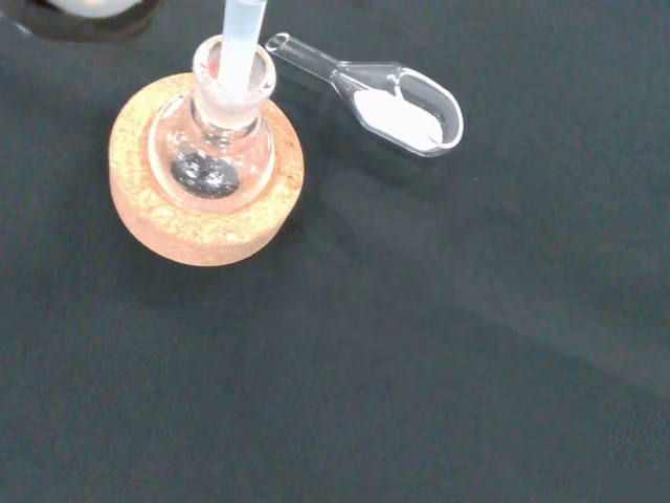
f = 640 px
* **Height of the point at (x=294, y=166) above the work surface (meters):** 0.028
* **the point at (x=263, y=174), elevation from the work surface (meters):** 0.033
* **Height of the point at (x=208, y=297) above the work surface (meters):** 0.000
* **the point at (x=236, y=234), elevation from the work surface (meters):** 0.027
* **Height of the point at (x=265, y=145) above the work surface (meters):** 0.042
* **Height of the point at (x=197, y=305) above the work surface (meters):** 0.000
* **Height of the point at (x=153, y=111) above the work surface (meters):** 0.030
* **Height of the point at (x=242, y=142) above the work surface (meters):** 0.059
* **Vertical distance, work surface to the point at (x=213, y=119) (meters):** 0.073
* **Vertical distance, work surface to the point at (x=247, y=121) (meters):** 0.074
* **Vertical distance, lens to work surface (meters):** 0.268
